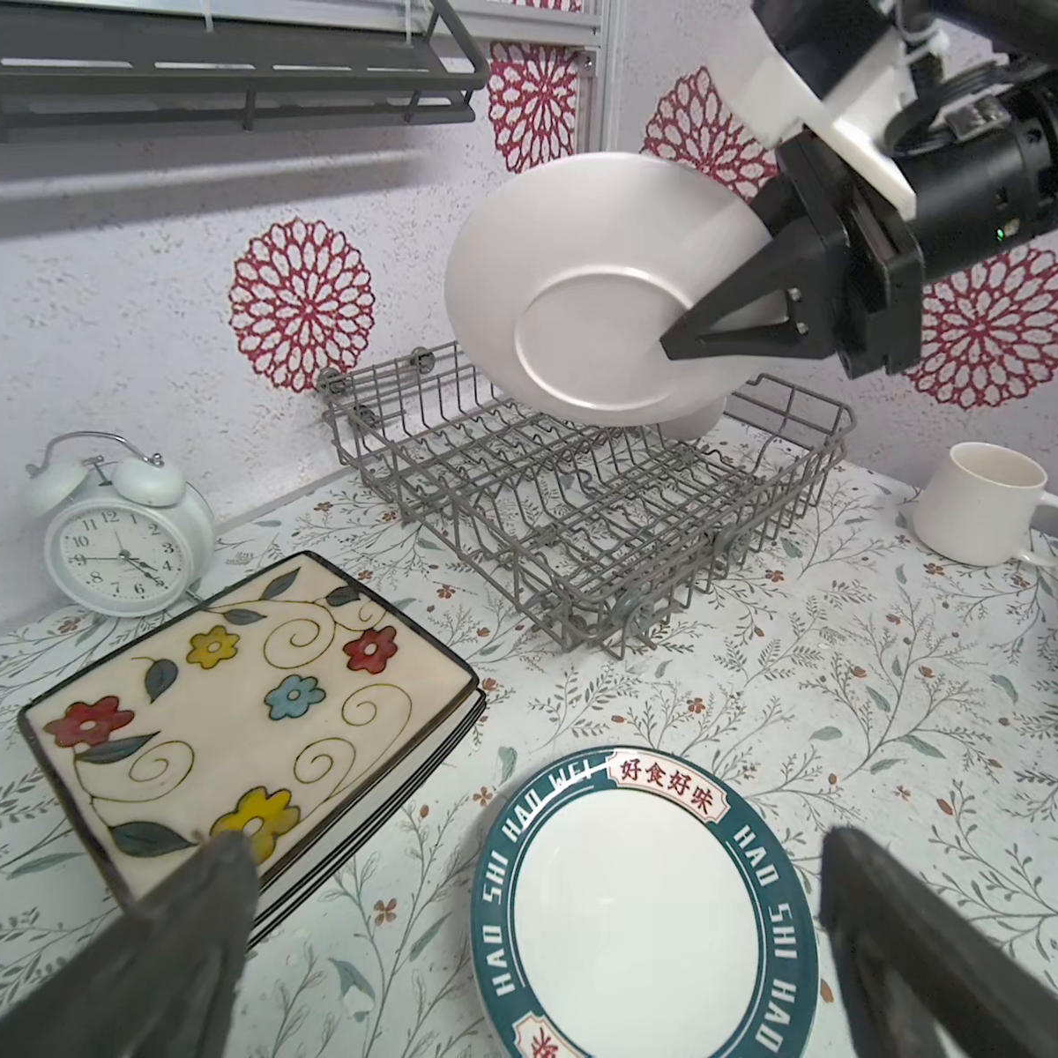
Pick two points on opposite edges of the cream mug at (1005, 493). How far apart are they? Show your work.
Actual size ~ 11.0 cm
Opposite edges: (982, 565), (1019, 453)
Apparent size = sqrt((1019 - 982)**2 + (565 - 453)**2) = 118 px
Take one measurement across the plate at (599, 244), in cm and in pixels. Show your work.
Actual size ~ 12.9 cm
Opposite edges: (445, 285), (706, 291)
Apparent size = sqrt((706 - 445)**2 + (291 - 285)**2) = 261 px
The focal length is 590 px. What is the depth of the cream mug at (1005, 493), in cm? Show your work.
Distance from the camera = focal length * actual size / apparent size = 590 * 11.0 / 118 = 55.0 cm
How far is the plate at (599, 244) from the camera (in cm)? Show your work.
Distance from the camera = focal length * actual size / apparent size = 590 * 12.9 / 261 = 29.2 cm
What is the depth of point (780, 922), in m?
0.32
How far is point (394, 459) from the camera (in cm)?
66.8
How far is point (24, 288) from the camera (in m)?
0.47
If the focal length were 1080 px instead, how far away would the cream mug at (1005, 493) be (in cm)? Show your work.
Distance from the camera = focal length * actual size / apparent size = 1080 * 11.0 / 118 = 100.7 cm
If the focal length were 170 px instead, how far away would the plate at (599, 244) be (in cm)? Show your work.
Distance from the camera = focal length * actual size / apparent size = 170 * 12.9 / 261 = 8.4 cm
